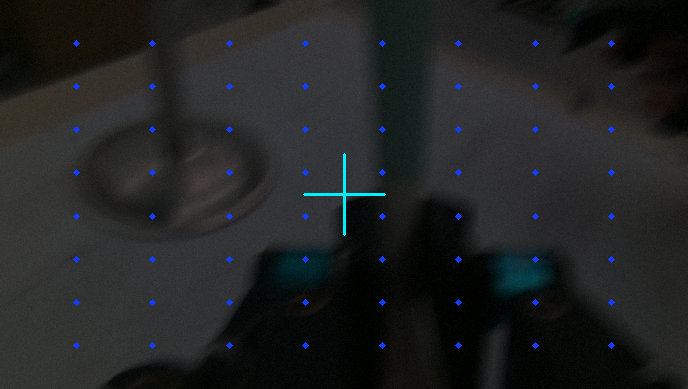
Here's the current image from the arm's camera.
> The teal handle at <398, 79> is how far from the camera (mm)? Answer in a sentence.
The teal handle at <398, 79> lies at roughly 86 mm from the camera.
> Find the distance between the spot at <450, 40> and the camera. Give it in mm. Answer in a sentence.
The estimated depth of the spot at <450, 40> from the camera is 2467 mm.
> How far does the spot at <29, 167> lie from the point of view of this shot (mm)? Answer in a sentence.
The spot at <29, 167> lies at roughly 334 mm from the camera.
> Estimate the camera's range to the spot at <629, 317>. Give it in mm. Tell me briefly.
The camera depth at the spot at <629, 317> is 314 mm.
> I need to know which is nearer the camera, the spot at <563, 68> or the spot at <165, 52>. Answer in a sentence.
Between the spot at <563, 68> and the spot at <165, 52>, the one more in the foreground is the spot at <165, 52>.
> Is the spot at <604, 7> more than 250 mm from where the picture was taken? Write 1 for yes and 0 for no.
1
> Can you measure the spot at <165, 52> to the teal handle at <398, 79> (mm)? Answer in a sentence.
A straight line from the spot at <165, 52> to the teal handle at <398, 79> would be 249 mm long.
